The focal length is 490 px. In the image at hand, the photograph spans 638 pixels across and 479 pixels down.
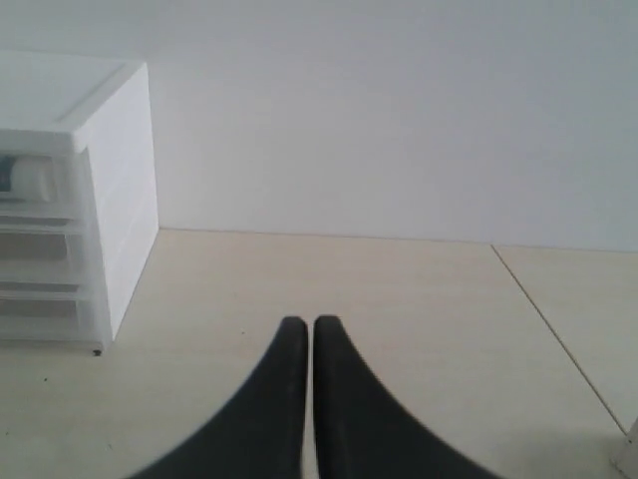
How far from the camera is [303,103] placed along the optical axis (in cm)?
63.8

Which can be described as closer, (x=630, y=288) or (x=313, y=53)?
(x=313, y=53)

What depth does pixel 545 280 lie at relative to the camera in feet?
2.269

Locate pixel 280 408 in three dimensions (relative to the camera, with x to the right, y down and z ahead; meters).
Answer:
(-0.006, 0.030, 0.077)

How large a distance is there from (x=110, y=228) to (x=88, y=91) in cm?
13.4

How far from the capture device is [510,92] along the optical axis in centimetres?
64.8

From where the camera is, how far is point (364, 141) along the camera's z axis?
0.670 m

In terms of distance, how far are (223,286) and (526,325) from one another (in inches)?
14.75

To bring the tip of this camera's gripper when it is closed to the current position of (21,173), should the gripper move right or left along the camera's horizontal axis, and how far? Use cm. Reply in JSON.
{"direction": "left", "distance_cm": 24.9}

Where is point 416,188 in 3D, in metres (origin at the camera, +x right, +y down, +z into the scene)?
(0.142, -0.044, 0.710)

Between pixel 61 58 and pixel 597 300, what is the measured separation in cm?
74.2

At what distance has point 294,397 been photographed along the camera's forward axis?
0.264ft

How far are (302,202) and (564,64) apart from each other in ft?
1.269

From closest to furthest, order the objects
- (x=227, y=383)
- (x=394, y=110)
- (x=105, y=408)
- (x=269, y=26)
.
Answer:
1. (x=105, y=408)
2. (x=227, y=383)
3. (x=269, y=26)
4. (x=394, y=110)

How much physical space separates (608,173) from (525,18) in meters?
0.269

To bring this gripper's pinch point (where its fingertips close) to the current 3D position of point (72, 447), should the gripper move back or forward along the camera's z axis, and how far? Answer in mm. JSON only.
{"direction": "forward", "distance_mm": 291}

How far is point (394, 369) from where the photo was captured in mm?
519

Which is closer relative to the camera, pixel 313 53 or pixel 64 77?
pixel 64 77

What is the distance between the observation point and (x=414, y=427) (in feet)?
0.238

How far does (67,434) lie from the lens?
1.384ft

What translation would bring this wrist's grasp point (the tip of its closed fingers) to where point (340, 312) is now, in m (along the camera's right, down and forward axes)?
(0.028, 0.081, 0.470)

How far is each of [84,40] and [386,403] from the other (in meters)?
0.630

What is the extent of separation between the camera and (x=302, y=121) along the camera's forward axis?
650mm

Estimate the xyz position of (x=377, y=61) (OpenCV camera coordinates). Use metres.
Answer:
(0.075, -0.197, 0.618)

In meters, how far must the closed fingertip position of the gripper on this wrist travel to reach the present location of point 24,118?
0.388

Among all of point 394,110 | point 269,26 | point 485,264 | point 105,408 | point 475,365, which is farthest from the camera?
point 485,264

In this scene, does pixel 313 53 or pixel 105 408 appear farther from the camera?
pixel 313 53
